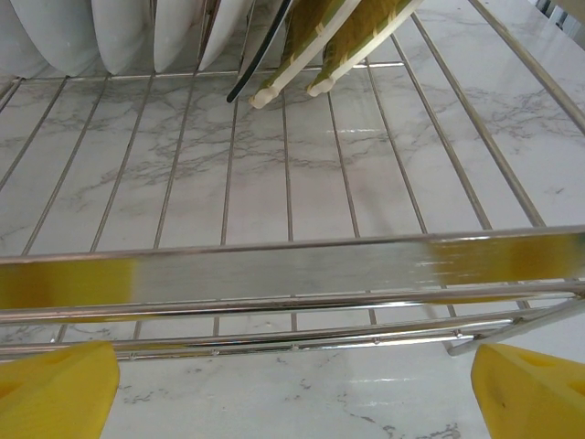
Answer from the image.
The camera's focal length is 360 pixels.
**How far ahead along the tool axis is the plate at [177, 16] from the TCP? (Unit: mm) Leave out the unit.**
180

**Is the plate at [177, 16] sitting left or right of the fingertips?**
left

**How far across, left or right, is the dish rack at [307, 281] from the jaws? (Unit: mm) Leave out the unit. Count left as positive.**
-3

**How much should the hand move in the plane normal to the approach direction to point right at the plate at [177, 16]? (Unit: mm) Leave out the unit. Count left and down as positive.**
(73, -96)

